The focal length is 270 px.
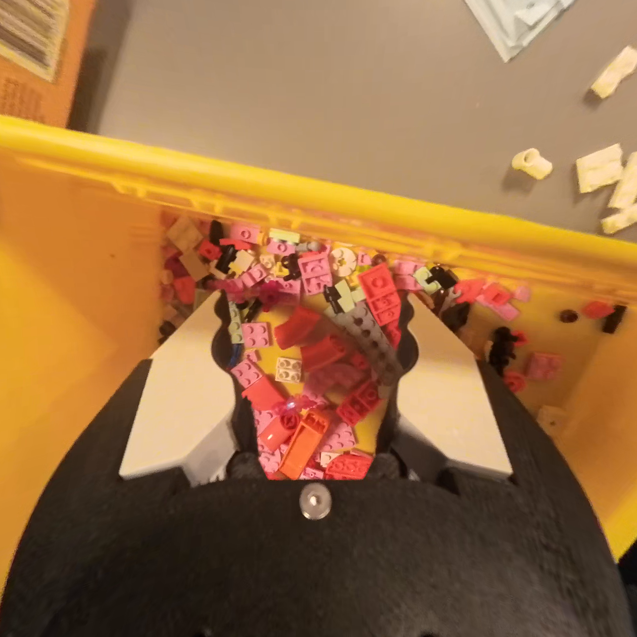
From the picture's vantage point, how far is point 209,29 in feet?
0.41

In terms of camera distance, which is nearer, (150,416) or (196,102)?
(150,416)

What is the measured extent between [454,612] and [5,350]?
0.15 meters

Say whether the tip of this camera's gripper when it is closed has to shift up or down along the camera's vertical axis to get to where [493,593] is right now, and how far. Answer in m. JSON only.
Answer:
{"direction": "down", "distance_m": 0.056}

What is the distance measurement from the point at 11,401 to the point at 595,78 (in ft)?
0.92

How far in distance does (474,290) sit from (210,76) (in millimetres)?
175

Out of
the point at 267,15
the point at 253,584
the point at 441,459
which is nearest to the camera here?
the point at 253,584

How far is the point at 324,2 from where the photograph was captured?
0.12 m

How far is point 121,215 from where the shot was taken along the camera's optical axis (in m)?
0.13

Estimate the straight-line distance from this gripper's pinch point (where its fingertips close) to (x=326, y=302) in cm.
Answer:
0.9

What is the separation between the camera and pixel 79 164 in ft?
0.20

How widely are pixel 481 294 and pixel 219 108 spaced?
170 millimetres

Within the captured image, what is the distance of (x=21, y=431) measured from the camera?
4.20 inches

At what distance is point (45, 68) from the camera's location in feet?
0.39

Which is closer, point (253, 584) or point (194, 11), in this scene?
point (253, 584)

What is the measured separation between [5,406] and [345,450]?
6.83 inches

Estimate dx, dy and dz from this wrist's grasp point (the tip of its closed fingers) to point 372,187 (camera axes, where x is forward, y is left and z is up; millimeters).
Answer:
(-10, -28, 54)

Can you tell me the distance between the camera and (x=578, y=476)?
6.07 inches

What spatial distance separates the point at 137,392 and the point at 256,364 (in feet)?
0.33

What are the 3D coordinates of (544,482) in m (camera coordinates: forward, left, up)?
(0.057, -0.048, -0.035)

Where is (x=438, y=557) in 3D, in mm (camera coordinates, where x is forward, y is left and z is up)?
(43, -19, -39)

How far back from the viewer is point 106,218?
11.9 centimetres

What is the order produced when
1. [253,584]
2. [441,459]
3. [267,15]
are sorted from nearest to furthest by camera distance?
[253,584], [441,459], [267,15]

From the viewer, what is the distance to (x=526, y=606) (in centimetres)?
3.9

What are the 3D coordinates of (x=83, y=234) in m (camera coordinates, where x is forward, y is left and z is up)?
(0.112, 0.098, 0.035)

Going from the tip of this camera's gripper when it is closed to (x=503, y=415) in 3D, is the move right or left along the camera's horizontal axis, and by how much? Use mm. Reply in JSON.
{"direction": "right", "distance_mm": 49}

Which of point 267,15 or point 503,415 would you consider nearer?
point 503,415
